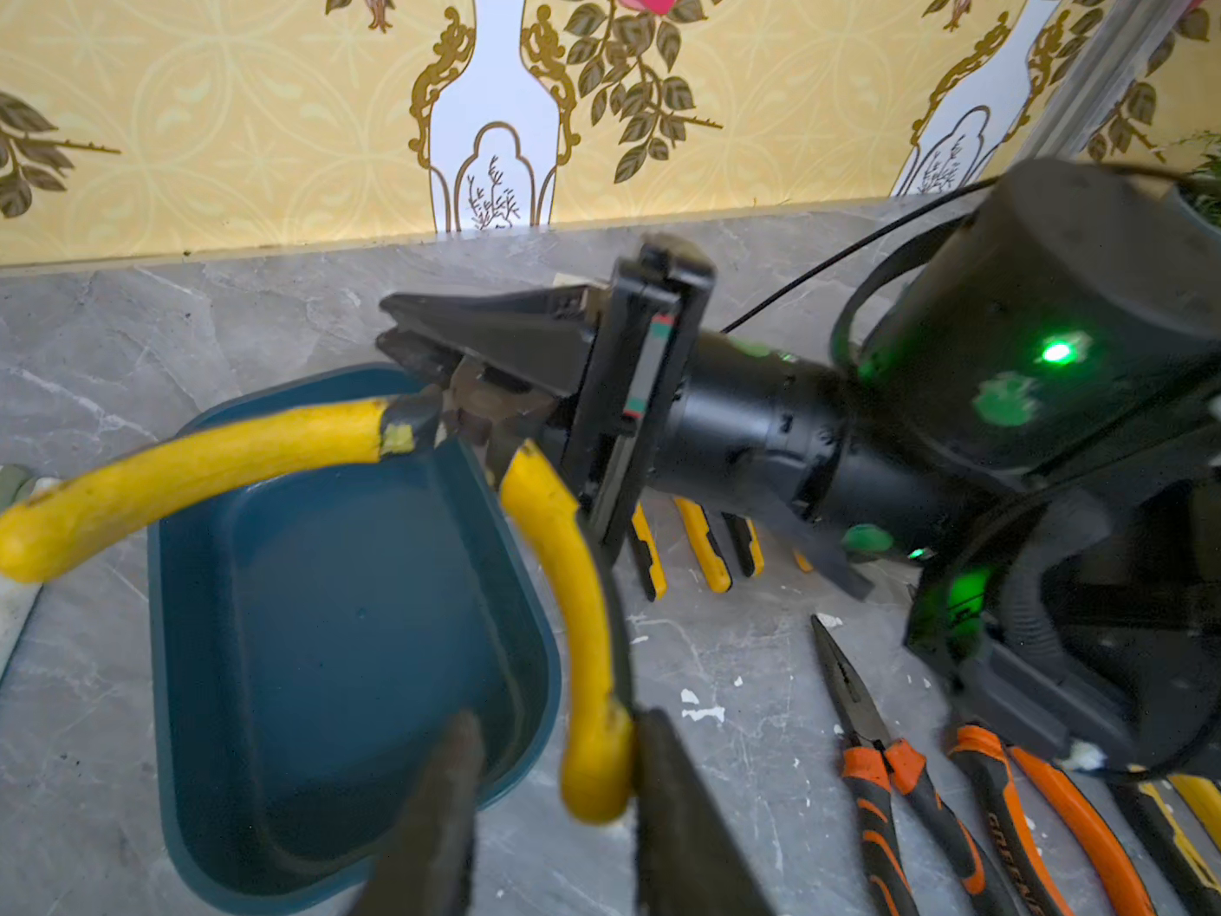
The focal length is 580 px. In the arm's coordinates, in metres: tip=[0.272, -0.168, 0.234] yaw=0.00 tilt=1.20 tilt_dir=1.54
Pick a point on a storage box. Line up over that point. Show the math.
Storage box: at (340, 632)
Spot straight below the gripper: (508, 884)
Gap right in the image ≈ -0.099 m
Gap up in the image ≈ 0.106 m
Image right, in the arm's axes = (cos(yaw), sin(yaw)) = (cos(0.00), sin(0.00)) = (1.000, 0.000)
Image up, in the arm's axes = (-sin(yaw), cos(yaw)) = (0.000, 1.000)
Move = gap right * image right + gap up * image up = -0.099 * (1.000, 0.000) + 0.106 * (0.000, 1.000) = (-0.099, 0.106) m
New position = tip + move = (0.272, -0.168) + (-0.099, 0.106) = (0.173, -0.062) m
Distance to move = sqrt((-0.099)^2 + 0.106^2) = 0.145 m
Lined up before moving (within 0.02 m)? 0.145 >= 0.02, so no
